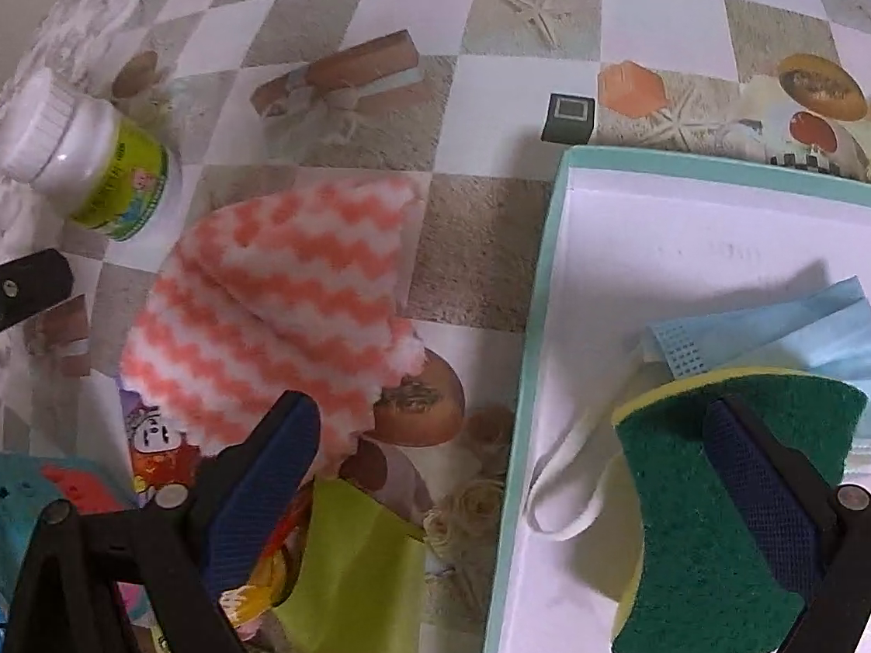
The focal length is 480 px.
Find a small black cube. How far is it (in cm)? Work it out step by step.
Pixel: (567, 118)
Opposite edges: (546, 116), (594, 123)
Apparent size = √((594 − 546)² + (123 − 116)²) = 49 px
True size ≈ 2.0 cm
Distance = focal length × true size / apparent size = 480 × 2.0 / 49 = 19.6 cm
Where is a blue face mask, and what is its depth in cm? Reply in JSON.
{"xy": [810, 339], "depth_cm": 13.1}
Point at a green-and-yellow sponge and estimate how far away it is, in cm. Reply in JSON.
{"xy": [702, 533], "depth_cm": 10.8}
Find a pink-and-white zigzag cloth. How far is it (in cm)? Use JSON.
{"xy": [282, 308], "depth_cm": 14.6}
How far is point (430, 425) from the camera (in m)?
0.166
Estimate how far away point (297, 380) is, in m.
0.150
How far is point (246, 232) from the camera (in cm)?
15.0
